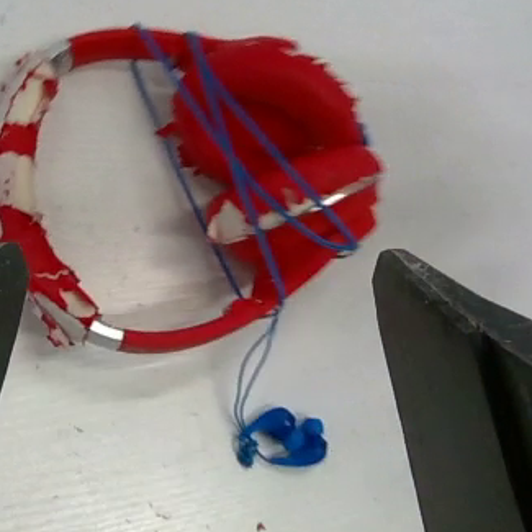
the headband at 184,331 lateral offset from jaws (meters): left: 0.011
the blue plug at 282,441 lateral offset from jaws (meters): right: 0.037
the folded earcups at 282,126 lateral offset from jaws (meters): right: 0.034
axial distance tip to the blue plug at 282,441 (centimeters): 2.7
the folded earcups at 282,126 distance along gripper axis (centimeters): 14.0
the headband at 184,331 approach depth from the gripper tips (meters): 0.052
